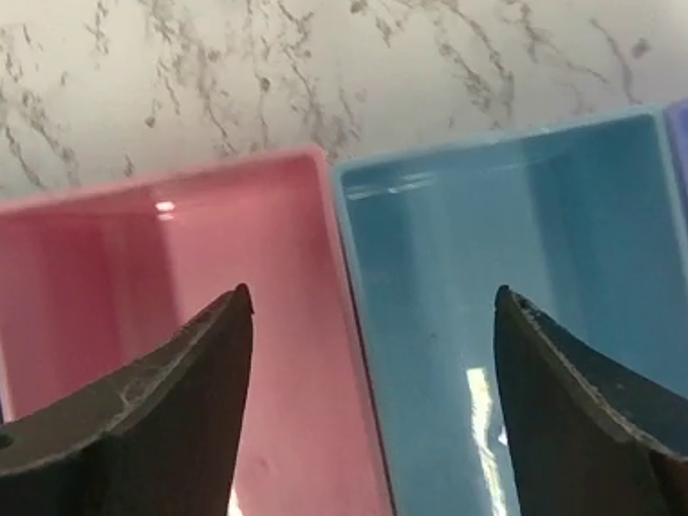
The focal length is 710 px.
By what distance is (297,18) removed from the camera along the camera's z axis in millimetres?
218

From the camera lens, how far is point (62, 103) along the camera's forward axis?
21.7cm

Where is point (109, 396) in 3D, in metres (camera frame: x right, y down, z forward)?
(-0.030, 0.018, 0.093)

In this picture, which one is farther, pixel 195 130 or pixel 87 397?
pixel 195 130

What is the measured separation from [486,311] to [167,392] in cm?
14.0

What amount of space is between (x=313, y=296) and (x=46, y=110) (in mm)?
100

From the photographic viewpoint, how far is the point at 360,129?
0.718 feet

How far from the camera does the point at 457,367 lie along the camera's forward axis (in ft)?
0.711

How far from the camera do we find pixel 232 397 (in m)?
0.129

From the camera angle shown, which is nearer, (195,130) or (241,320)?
(241,320)

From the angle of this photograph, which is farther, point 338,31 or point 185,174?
point 338,31

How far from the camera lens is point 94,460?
0.070 meters

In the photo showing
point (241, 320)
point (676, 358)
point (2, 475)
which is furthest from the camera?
point (676, 358)

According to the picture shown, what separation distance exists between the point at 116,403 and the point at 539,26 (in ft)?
0.600

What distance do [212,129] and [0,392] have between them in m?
0.101

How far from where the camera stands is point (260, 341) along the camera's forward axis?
216 mm

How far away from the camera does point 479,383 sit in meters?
0.217

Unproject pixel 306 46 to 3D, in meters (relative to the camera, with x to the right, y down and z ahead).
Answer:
(-0.012, -0.067, 0.218)

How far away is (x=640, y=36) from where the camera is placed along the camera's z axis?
0.220m

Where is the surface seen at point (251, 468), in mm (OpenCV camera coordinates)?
(-27, 62, 217)

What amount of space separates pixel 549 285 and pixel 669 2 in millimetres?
101

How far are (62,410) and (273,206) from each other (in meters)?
0.131

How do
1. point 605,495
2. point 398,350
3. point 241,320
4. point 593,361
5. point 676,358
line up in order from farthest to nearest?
point 398,350 → point 676,358 → point 241,320 → point 593,361 → point 605,495
